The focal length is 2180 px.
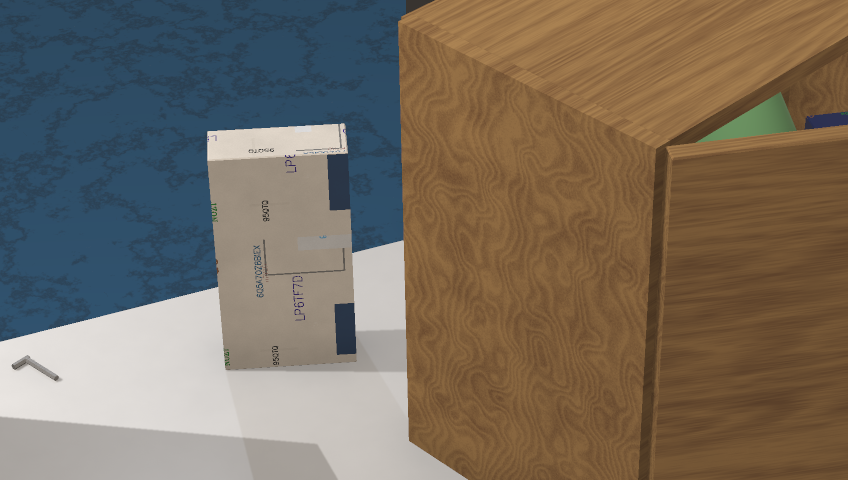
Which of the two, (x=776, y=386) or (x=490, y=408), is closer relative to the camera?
(x=776, y=386)

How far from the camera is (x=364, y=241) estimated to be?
3.157 metres

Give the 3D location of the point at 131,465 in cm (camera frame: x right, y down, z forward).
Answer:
(-20.0, 15.4, 148.9)

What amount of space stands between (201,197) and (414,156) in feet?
6.314

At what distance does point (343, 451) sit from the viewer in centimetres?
149.7

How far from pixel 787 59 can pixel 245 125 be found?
2208 millimetres

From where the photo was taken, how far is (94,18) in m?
3.713

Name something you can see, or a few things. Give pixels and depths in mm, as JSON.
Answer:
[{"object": "hex key", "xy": [35, 366], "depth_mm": 1575}]

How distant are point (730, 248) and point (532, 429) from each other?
8.85 inches

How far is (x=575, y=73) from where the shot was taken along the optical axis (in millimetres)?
1263

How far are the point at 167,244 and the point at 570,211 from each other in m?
1.942

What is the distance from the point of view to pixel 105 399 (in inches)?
60.94

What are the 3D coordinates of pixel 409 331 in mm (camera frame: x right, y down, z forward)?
(-10, 61, 1448)

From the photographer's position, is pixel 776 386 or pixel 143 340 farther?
pixel 143 340

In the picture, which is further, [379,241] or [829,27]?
[379,241]

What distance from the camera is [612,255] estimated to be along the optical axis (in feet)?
4.135

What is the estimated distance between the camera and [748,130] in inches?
55.58

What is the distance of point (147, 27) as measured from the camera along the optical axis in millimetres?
3685
